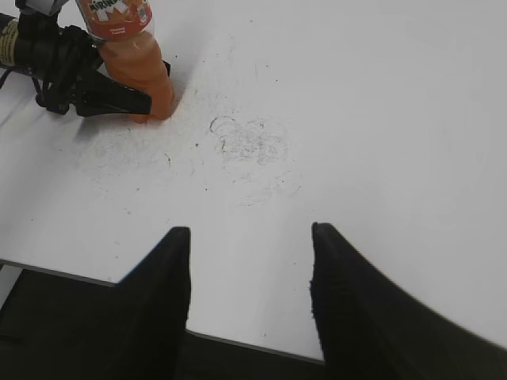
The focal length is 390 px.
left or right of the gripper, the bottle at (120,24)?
Left
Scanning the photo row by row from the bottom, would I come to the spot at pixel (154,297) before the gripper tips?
Yes
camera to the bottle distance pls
31.5 centimeters
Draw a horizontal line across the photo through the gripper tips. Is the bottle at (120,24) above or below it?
Above
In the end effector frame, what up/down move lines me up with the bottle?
5.4 centimeters up
